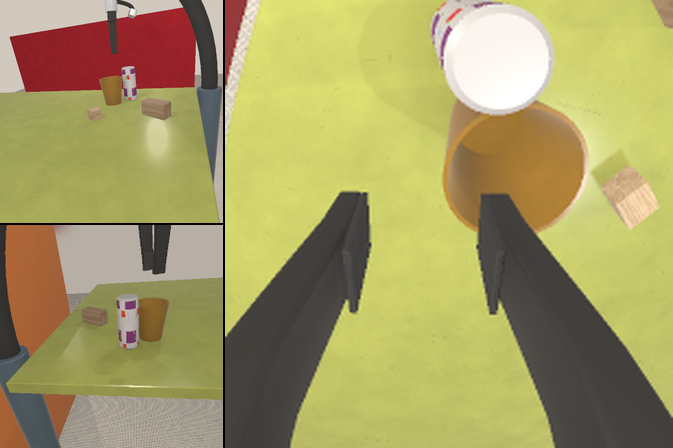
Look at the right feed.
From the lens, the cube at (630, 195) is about 34 cm away.
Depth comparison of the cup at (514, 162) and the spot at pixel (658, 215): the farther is the spot at pixel (658, 215).
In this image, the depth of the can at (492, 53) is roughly 17 cm.
